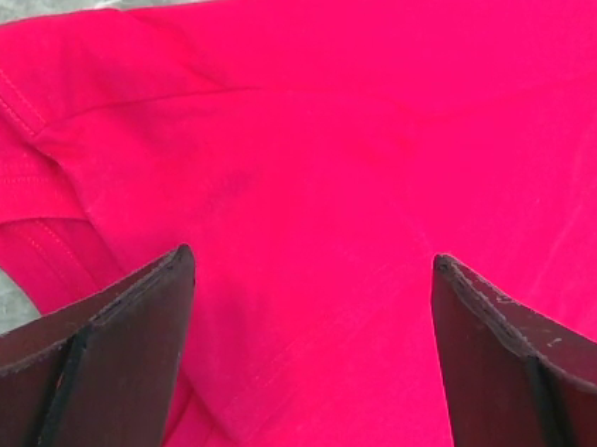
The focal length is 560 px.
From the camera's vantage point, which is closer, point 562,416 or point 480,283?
point 562,416

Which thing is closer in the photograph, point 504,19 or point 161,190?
point 161,190

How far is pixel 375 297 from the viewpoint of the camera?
0.343m

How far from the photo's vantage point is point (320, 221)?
322 mm

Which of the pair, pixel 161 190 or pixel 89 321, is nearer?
pixel 89 321

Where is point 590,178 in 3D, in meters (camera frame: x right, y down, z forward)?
(0.241, -0.037, 0.440)

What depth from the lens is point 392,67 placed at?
1.126 feet

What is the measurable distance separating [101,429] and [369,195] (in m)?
0.258

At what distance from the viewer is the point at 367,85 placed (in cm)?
33.4

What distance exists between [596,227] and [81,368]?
0.456 m

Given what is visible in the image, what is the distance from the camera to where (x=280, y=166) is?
1.015 ft

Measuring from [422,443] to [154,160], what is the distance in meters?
0.252

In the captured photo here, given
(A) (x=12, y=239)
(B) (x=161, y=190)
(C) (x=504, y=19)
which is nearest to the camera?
(A) (x=12, y=239)

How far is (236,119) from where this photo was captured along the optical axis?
11.68 inches

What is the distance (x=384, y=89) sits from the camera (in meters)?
0.340

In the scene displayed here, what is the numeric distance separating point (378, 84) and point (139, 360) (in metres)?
0.265

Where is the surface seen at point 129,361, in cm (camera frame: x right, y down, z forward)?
(-3.2, 2.6, 10.8)

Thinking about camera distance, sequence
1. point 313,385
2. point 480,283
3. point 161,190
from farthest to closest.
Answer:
point 313,385 → point 161,190 → point 480,283

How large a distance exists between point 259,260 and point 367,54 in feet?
0.466

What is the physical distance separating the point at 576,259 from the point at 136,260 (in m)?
0.344

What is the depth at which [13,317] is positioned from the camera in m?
0.260

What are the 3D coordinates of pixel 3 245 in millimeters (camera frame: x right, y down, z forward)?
(-131, 9, 253)

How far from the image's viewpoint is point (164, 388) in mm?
131
